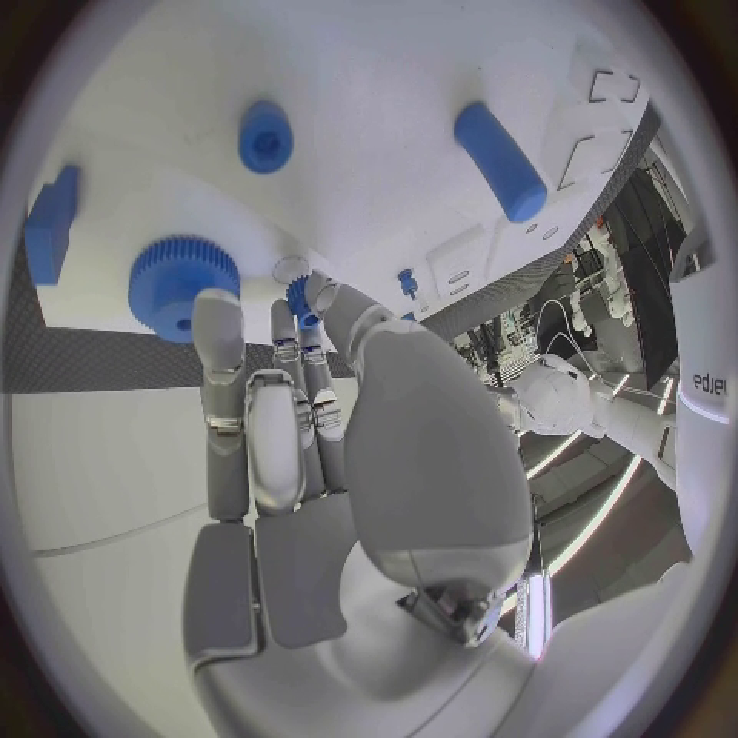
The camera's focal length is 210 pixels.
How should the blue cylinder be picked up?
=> Grip it around its sides.
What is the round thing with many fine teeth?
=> A large blue gear.
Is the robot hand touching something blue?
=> Yes, its fingers are holding a small blue part.
Camera-to-surface at (352, 200) range (m)?
=> 0.089 m
what is distance of the large blue gear near (182, 285) to the camera
I need it in m.
=> 0.074 m
how far between the large blue gear near (182, 285) and the blue peg near (500, 162)
I need it in m.
=> 0.138 m
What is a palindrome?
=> A palindrome is a word or phrase that reads the same forwards and backwards.
